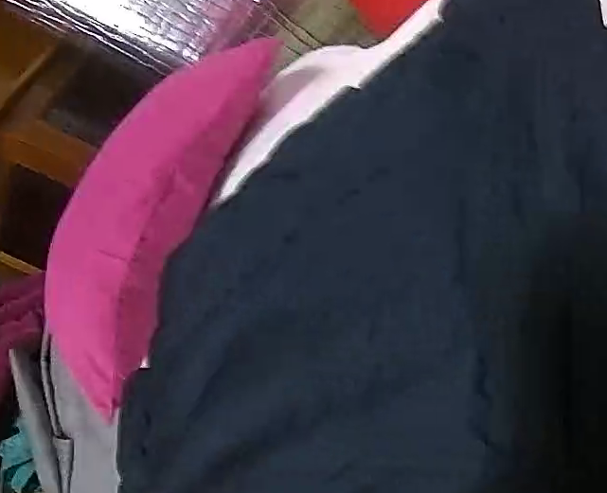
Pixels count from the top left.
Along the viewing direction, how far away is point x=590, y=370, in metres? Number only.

0.107

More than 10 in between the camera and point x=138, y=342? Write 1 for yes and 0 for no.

1

